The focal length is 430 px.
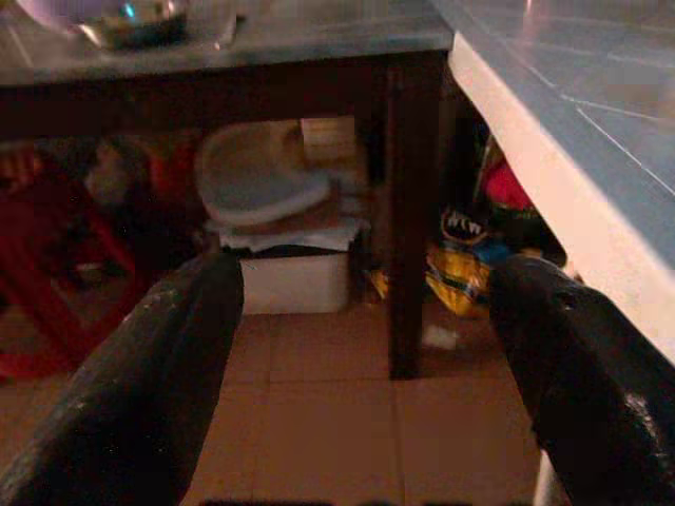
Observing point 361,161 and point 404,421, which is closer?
point 404,421

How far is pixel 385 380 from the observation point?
3.029 feet

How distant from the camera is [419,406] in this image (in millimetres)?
878

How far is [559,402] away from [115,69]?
538 millimetres

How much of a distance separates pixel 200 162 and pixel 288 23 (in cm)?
60.9

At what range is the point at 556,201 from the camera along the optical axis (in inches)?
10.07

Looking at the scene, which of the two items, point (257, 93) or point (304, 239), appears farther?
point (304, 239)

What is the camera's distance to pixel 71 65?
0.48m

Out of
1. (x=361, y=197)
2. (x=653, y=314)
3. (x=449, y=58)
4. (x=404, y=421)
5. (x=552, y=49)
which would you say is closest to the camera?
(x=653, y=314)

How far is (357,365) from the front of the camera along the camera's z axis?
95.2 cm

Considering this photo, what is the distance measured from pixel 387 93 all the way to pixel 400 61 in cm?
3.8

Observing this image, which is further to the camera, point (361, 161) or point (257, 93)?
point (361, 161)

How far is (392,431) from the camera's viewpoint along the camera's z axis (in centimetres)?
84.5

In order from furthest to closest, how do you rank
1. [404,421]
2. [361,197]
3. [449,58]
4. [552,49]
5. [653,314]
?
[361,197]
[404,421]
[449,58]
[552,49]
[653,314]

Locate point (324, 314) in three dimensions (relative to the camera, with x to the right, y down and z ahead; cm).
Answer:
(-4.0, 16.0, 106.1)

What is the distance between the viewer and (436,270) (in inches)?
38.28

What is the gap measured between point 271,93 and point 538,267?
461 millimetres

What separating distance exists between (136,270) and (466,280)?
771mm

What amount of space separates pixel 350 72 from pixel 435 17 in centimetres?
13.4

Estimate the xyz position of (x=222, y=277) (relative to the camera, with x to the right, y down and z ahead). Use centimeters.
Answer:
(-2.4, 0.6, 8.7)

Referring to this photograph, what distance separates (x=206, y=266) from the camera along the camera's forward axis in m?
0.09

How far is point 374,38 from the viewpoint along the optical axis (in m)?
0.46

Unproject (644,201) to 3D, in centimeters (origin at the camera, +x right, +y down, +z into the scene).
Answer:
(14.9, -2.3, 20.9)
